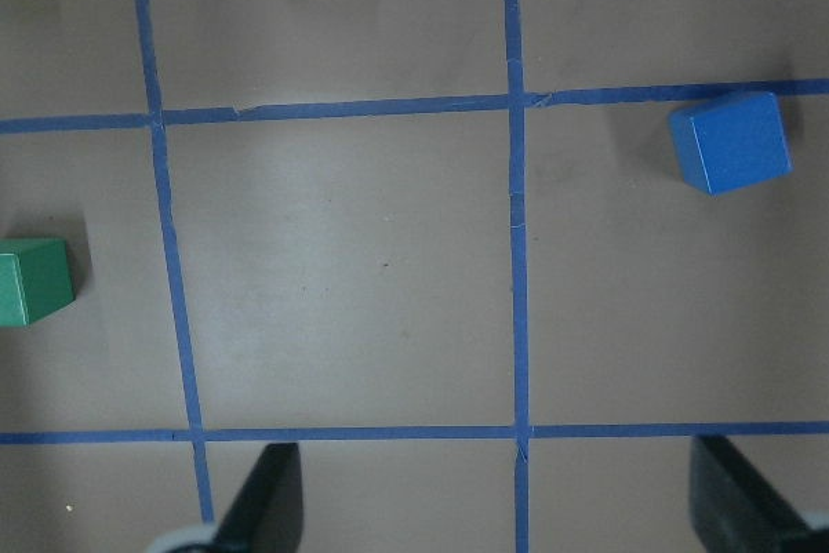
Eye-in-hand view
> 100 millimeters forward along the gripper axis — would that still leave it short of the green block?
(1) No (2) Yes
2
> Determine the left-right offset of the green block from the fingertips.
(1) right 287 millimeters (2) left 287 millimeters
2
